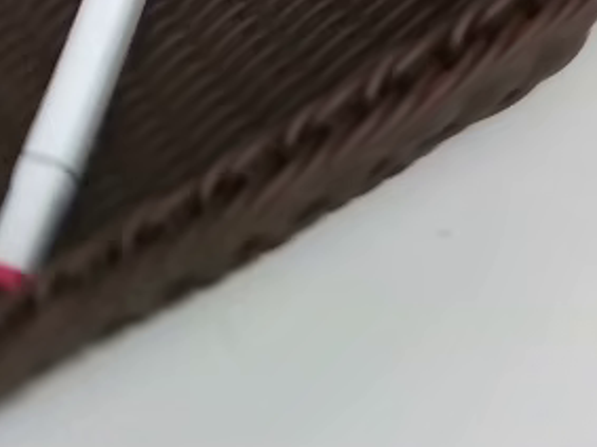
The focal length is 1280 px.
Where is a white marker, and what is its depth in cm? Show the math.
Position in the image: (53, 157)
Opposite edges: (67, 40), (122, 62)
Size in pixels = sqrt((122 - 67)^2 + (62 - 40)^2) = 59 px
True size ≈ 1.7 cm
Distance = focal length * true size / size in pixels = 1280 * 1.7 / 59 = 36.9 cm
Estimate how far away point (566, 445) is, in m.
0.33
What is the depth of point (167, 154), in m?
0.37
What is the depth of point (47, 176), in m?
0.35
